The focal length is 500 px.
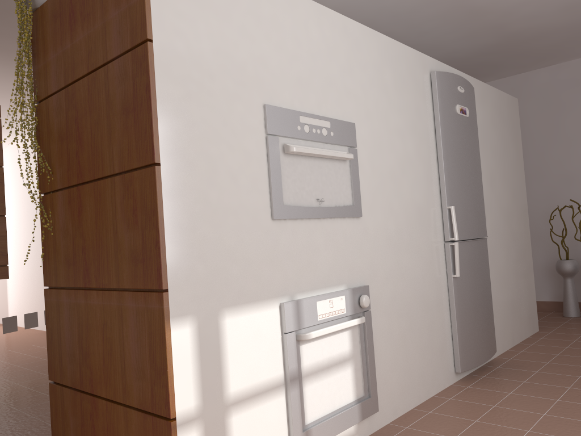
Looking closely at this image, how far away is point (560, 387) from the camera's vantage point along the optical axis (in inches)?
110

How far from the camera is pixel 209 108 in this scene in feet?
5.82

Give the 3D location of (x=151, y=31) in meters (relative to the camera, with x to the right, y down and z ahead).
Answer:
(-0.45, -0.60, 1.62)

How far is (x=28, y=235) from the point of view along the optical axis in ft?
21.7

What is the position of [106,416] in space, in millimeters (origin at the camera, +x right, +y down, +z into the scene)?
(-669, 722, 1828)

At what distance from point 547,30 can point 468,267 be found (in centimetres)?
235

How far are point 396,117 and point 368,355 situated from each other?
1.28 m

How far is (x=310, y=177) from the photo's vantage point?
7.04ft

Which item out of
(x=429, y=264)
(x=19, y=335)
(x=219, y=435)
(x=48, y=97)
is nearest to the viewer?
(x=219, y=435)

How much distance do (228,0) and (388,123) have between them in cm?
115

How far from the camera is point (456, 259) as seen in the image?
3023mm

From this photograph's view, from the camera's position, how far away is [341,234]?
7.54ft

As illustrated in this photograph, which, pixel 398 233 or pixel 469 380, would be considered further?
pixel 469 380

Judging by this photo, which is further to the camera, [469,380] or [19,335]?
[19,335]

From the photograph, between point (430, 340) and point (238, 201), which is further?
point (430, 340)

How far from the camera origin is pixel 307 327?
205 centimetres

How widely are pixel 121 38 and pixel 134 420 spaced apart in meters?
1.29

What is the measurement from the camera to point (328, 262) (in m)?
2.21

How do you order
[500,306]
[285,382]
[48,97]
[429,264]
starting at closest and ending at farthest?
1. [285,382]
2. [48,97]
3. [429,264]
4. [500,306]

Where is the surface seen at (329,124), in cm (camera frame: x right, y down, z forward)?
(18, -42, 228)

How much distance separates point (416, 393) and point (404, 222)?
910 millimetres

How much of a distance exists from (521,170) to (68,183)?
3.65m

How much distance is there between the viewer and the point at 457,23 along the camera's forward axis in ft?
12.8
